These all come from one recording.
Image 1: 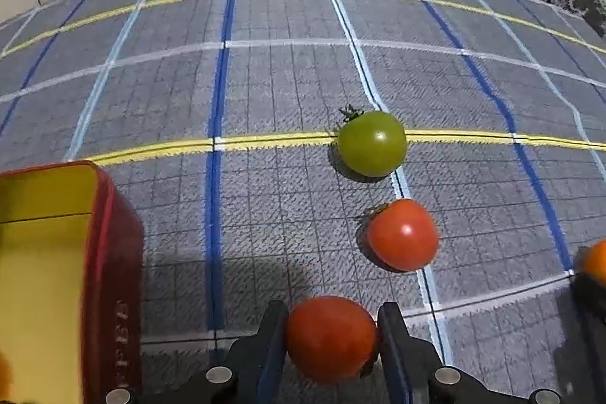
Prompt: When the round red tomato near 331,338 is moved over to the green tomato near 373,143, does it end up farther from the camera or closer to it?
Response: Farther.

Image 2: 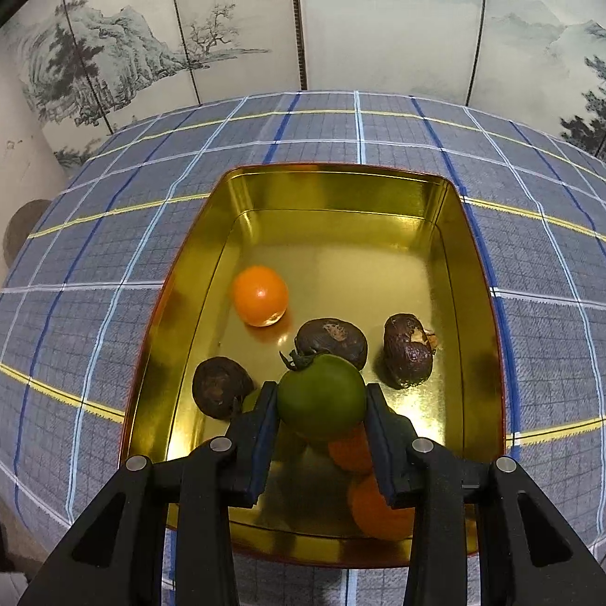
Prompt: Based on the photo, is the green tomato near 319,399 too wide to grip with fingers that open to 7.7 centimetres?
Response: No.

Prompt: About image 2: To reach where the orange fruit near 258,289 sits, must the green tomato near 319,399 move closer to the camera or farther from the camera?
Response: Farther.

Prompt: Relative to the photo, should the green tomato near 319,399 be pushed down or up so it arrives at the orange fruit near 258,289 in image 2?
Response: Up.

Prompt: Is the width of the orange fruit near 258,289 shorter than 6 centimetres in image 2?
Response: Yes.

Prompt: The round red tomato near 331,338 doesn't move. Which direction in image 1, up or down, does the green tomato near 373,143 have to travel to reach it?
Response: Down.

